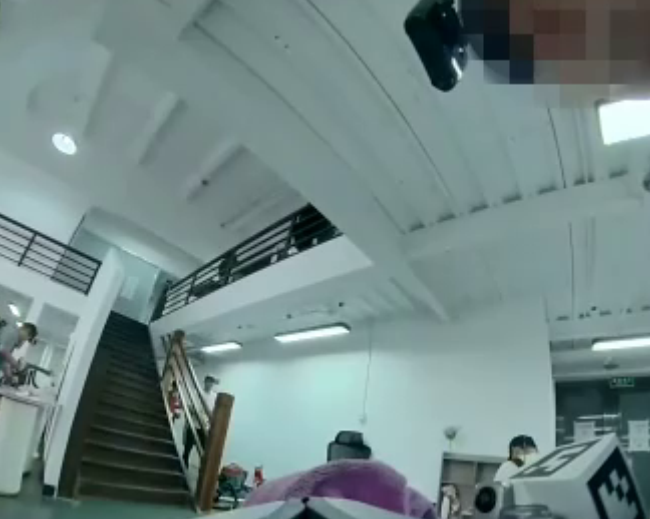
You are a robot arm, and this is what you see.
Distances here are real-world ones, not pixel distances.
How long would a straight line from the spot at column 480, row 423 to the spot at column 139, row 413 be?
~4.05 metres.
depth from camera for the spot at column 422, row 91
~1.60 metres.
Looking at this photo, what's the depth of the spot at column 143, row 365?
~4.43 metres.
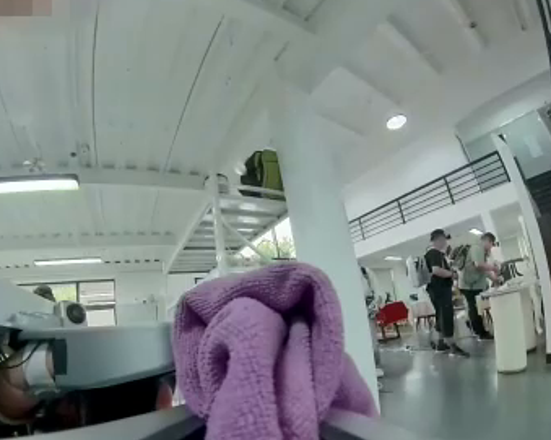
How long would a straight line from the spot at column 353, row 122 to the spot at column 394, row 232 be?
~3.33 metres.
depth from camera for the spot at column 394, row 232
~7.06 metres.
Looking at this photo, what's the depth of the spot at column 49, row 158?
~1.94 metres.
